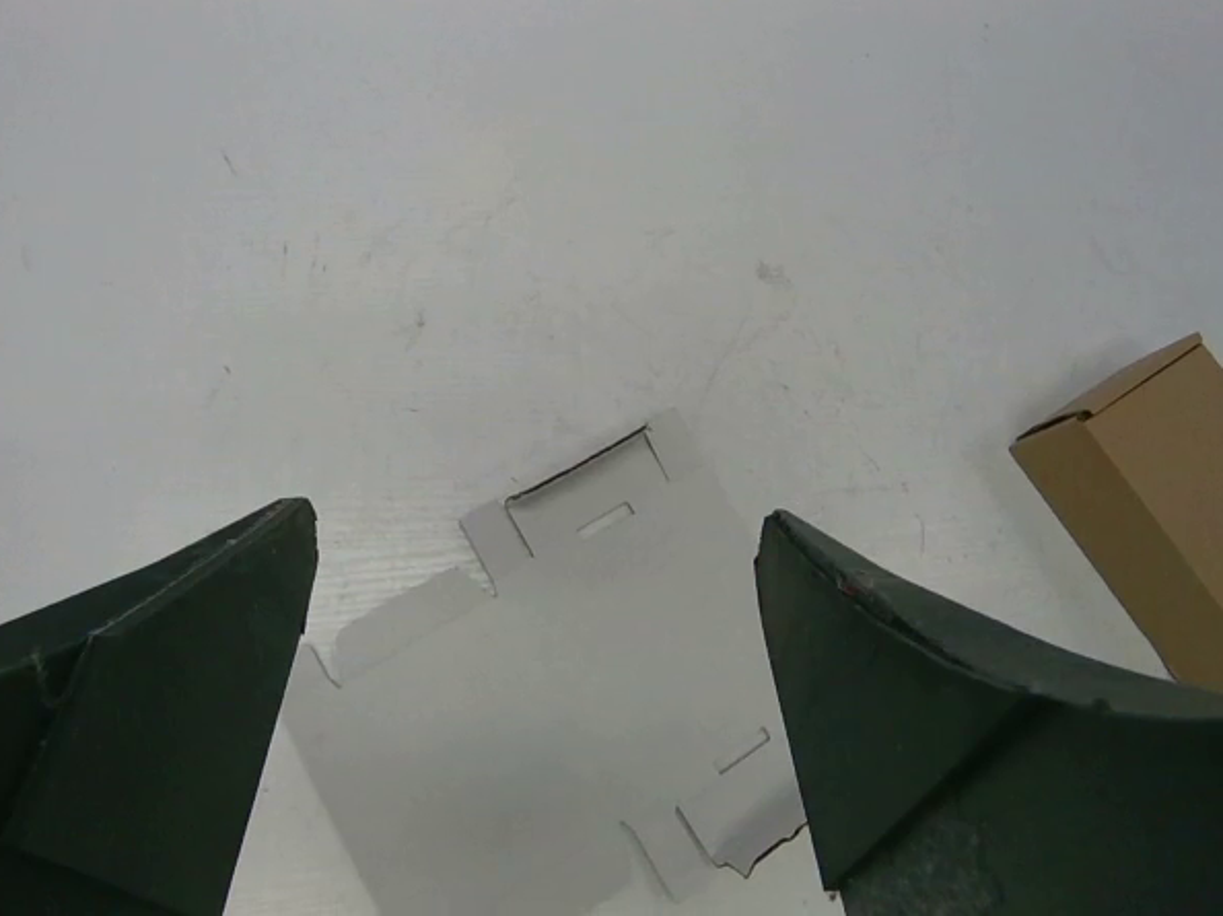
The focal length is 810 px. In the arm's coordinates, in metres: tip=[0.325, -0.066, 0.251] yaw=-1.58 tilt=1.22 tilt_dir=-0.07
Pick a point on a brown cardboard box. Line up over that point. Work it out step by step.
Brown cardboard box: at (1125, 462)
Going straight down, the gripper lands at: (475, 633)
Error right in the image: about 0.307 m
Error up in the image: about 0.081 m
Image right, in the arm's axes = (cos(yaw), sin(yaw)) = (cos(-1.58), sin(-1.58)) = (-0.009, -1.000)
Image up, in the arm's axes = (-sin(yaw), cos(yaw)) = (1.000, -0.009)
Move = error right * image right + error up * image up = 0.307 * (-0.009, -1.000) + 0.081 * (1.000, -0.009) = (0.078, -0.308) m
Goal = tip + move = (0.325, -0.066) + (0.078, -0.308) = (0.403, -0.374) m
Distance to move = sqrt(0.078^2 + (-0.308)^2) = 0.318 m
Lined up to begin with (within 0.02 m)? 0.318 >= 0.02, so no
